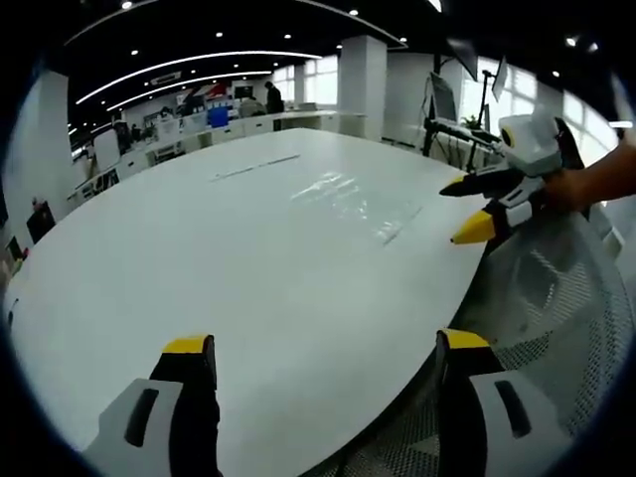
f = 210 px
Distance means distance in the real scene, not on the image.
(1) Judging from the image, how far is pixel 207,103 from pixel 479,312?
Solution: 6461mm
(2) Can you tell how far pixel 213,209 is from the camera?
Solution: 371mm
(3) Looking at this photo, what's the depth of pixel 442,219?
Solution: 354mm
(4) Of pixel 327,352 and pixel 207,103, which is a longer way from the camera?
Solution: pixel 207,103
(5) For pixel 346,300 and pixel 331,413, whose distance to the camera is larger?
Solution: pixel 346,300
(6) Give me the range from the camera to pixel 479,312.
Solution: 184mm
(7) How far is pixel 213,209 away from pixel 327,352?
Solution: 340mm
